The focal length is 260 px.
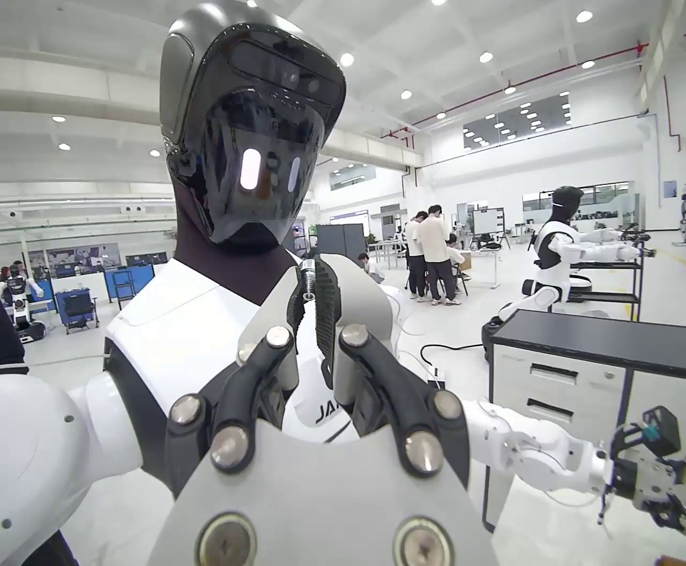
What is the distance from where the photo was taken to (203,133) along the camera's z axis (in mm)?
225

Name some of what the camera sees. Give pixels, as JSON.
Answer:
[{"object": "small metal spring", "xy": [306, 283]}]

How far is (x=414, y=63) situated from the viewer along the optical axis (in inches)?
157.89

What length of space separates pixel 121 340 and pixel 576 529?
2.618 feet

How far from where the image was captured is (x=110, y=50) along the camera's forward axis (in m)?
2.89

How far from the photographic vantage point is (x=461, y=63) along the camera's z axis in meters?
4.02

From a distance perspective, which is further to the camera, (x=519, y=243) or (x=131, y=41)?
(x=519, y=243)

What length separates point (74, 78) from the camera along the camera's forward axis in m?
2.86

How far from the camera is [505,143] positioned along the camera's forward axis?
5618 millimetres

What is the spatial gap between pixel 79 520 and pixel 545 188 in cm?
788.4

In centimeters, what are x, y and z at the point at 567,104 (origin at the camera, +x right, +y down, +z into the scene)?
(486.4, -350.3, 480.7)

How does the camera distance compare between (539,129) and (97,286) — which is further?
(539,129)

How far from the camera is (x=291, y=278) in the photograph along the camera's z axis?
12.1cm

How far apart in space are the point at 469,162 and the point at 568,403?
6.80 meters

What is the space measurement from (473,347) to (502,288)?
6.662 ft

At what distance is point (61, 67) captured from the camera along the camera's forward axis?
2743mm

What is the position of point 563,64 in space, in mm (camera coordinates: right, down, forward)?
(4062, -3680, 3995)

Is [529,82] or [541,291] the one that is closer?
[541,291]
